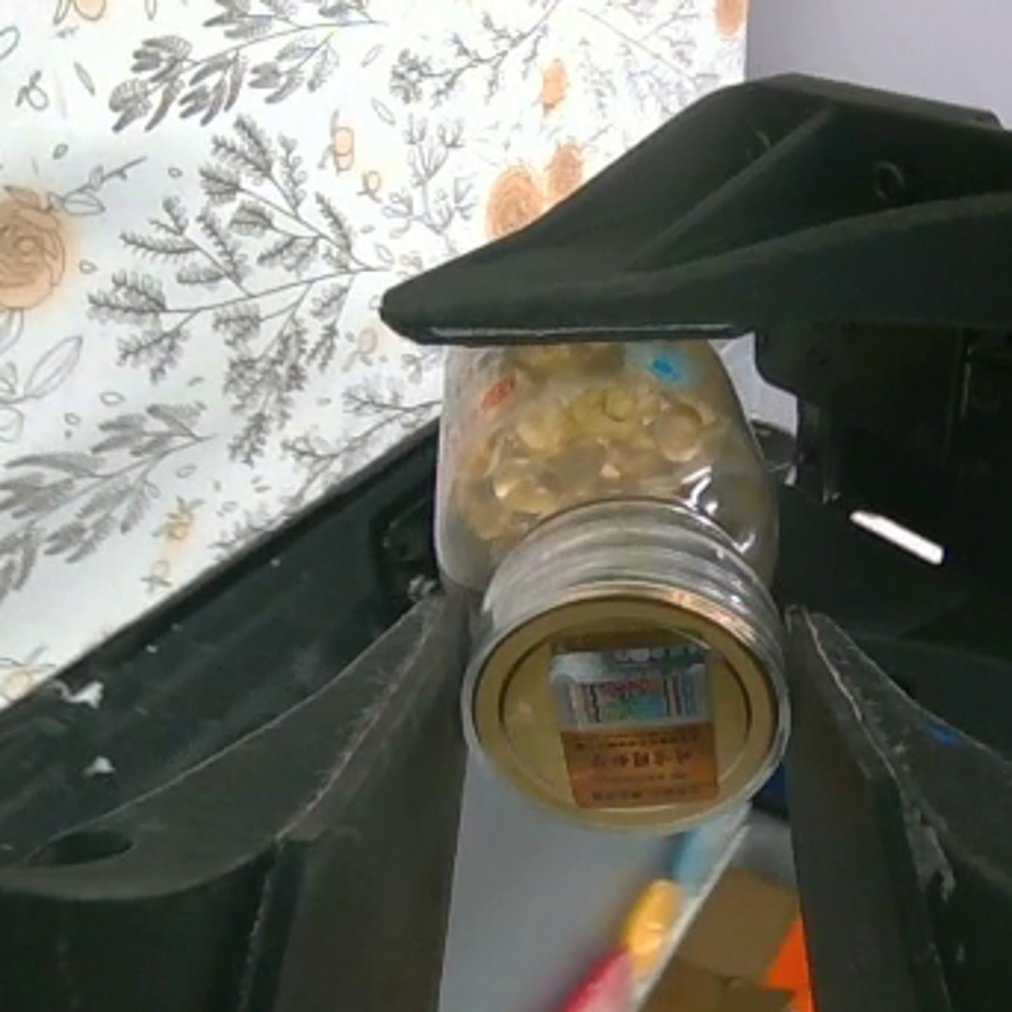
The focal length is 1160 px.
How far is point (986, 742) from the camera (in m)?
0.19
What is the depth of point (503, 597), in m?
0.14
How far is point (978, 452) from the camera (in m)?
0.20
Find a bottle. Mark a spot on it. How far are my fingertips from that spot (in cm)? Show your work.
Where the fingertips would meet: pixel (627, 634), depth: about 14.9 cm
Bottle: pixel (606, 491), depth: about 15.0 cm
Ahead = object depth - fingertip depth = 15.0 - 14.9 = 0.1 cm
Right of the fingertips: about -0.3 cm
Down from the fingertips: about -1.8 cm
Distance = sqrt(ahead^2 + right^2 + down^2) = sqrt(0.1^2 + (-0.3)^2 + (-1.8)^2) = 1.8 cm
